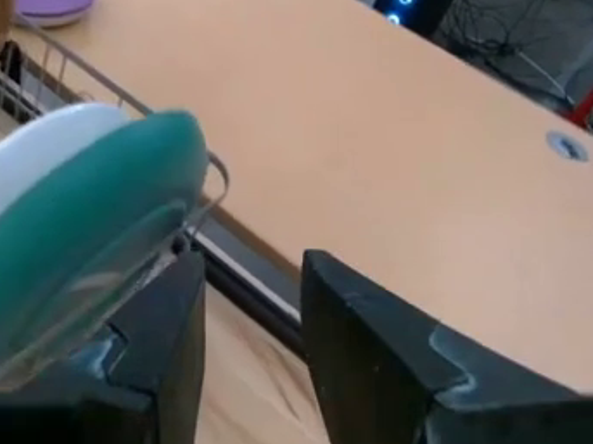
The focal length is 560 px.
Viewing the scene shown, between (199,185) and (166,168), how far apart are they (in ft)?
0.179

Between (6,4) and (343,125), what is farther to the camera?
(343,125)

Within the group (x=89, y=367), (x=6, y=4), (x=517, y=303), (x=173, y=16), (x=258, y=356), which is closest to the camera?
(x=89, y=367)

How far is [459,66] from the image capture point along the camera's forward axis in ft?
3.671

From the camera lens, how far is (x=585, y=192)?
96.8 cm

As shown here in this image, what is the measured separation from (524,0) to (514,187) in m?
2.611

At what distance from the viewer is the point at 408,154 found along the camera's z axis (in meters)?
0.858

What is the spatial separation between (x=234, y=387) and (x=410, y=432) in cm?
46.7

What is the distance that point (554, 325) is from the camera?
729mm

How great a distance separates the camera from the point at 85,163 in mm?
275

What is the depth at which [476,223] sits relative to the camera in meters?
0.806

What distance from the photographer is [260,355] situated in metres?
0.545

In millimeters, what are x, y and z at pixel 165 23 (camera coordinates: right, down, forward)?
(-210, -319, 858)

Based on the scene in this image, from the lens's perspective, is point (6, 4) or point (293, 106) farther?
point (293, 106)

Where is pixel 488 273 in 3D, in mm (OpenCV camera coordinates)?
(233, 63, 745)

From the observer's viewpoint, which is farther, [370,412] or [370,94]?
[370,94]

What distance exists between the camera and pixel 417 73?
1.044 m

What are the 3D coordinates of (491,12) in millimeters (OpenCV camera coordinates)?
(997, -1089, 3019)

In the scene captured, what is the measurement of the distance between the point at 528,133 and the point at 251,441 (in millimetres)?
774

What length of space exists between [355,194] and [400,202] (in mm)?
65

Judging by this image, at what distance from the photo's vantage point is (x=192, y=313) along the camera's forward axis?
78 millimetres

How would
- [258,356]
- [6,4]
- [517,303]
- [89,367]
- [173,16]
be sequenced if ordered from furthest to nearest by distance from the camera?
[173,16]
[517,303]
[258,356]
[6,4]
[89,367]

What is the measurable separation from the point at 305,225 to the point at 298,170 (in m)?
0.095
